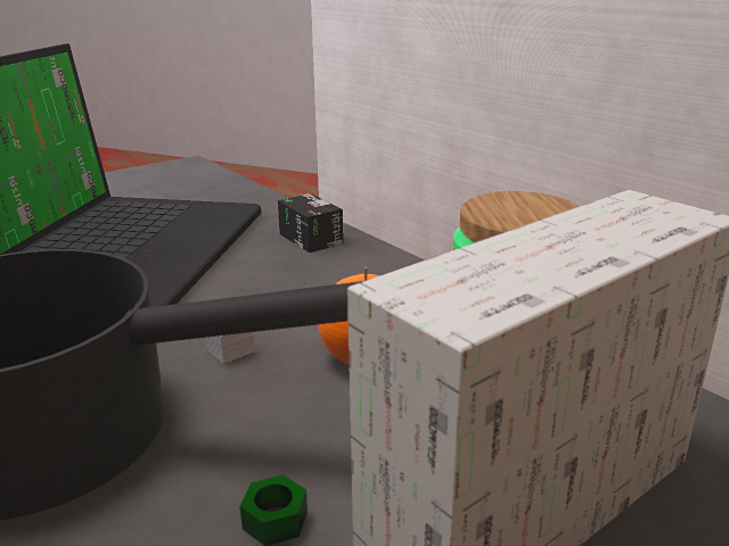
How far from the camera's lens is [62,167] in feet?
2.54

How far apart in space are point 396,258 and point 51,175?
39.6 centimetres

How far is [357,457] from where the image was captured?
316mm

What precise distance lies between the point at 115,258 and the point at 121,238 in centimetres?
27.2

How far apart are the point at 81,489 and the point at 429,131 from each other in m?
0.73

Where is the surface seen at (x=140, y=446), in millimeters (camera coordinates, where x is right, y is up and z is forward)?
(-140, -109, 426)

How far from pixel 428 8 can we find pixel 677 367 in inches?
27.80

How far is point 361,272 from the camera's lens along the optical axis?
0.68m

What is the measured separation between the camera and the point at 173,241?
72.3cm

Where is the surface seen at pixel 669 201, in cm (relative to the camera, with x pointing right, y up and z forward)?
(16.9, 4.0, 37.7)

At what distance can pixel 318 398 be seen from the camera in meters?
0.48

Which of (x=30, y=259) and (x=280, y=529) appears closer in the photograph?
(x=280, y=529)

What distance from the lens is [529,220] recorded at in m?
0.41

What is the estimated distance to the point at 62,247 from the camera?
709 mm

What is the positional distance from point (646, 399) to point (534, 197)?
15.2 cm

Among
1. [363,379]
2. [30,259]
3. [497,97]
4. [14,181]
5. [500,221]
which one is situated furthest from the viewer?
[497,97]

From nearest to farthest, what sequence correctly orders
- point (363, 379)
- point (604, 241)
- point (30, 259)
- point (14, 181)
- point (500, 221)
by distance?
point (363, 379)
point (604, 241)
point (500, 221)
point (30, 259)
point (14, 181)

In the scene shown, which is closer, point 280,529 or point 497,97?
point 280,529

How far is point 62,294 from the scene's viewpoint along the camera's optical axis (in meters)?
0.50

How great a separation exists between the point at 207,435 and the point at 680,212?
12.44 inches

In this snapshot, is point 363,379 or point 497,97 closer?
point 363,379

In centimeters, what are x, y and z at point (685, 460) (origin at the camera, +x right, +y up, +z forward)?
(19.7, -11.5, 41.7)

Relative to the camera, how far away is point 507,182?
0.90 m
